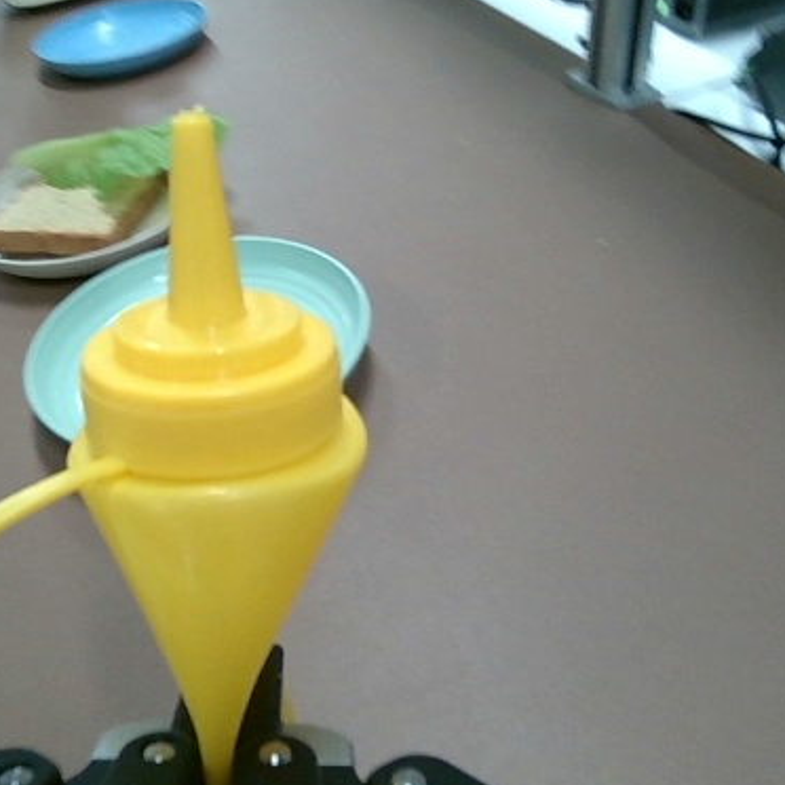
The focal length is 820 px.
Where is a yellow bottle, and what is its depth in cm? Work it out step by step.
Pixel: (214, 383)
Opposite edges: (104, 535), (363, 446)
Apparent span = √((363 − 104)² + (535 − 446)²) = 274 px
Physical span ≈ 3.8 cm
Depth = focal length × physical span / apparent span = 820 × 3.8 / 274 = 11.4 cm
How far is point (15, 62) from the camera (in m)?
0.960
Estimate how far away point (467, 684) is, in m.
0.315
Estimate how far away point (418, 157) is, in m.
0.641
